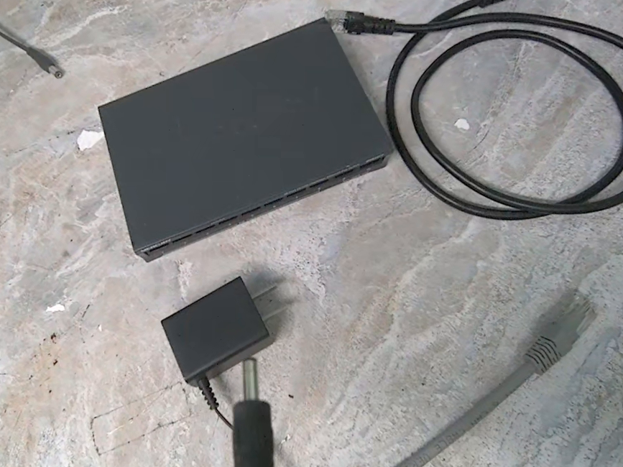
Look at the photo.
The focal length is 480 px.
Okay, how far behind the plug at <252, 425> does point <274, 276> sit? ~19.4 centimeters
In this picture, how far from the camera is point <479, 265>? ~28.7 centimeters
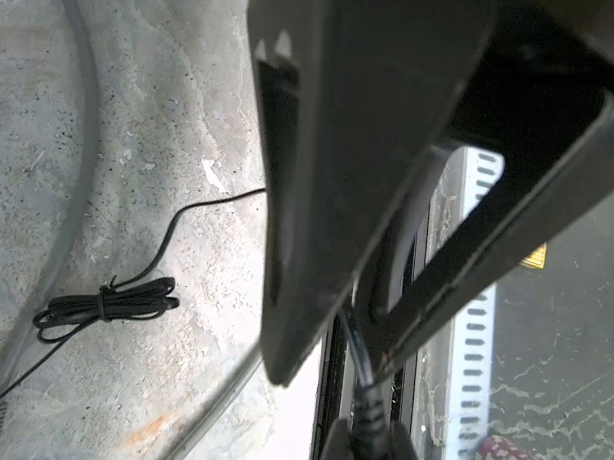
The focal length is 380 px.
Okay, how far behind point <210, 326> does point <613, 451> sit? ~7.3 centimeters
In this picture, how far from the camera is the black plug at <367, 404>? ~7.8 centimeters
